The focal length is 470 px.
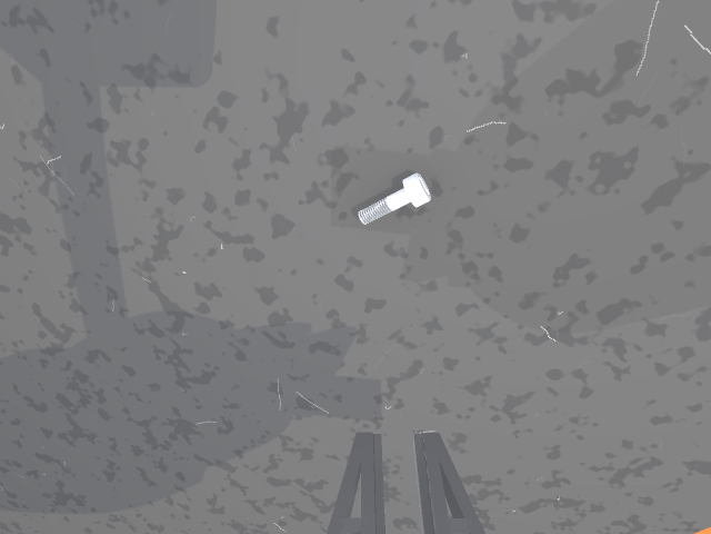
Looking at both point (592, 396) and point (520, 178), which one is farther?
point (592, 396)

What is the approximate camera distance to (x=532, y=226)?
14.9cm

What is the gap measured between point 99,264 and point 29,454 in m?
0.15

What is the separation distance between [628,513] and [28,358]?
27.6cm

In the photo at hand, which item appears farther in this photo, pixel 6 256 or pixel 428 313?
pixel 6 256

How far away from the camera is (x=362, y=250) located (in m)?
0.16

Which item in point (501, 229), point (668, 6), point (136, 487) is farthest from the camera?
point (136, 487)

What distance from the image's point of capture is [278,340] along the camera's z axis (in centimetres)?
18.9

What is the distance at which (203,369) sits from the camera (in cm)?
20.3

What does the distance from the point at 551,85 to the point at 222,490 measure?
233 millimetres

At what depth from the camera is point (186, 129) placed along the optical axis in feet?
0.50

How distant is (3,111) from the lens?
0.16 m

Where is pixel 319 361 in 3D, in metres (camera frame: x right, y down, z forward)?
(-0.015, 0.038, 0.190)

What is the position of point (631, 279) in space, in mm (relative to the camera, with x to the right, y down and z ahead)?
(89, 4, 152)

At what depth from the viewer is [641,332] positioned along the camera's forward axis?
16.0cm

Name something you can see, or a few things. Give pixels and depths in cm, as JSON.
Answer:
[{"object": "bolt", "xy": [398, 198], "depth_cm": 14.5}]

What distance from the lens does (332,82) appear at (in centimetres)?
13.9

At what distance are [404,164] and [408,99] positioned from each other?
19mm
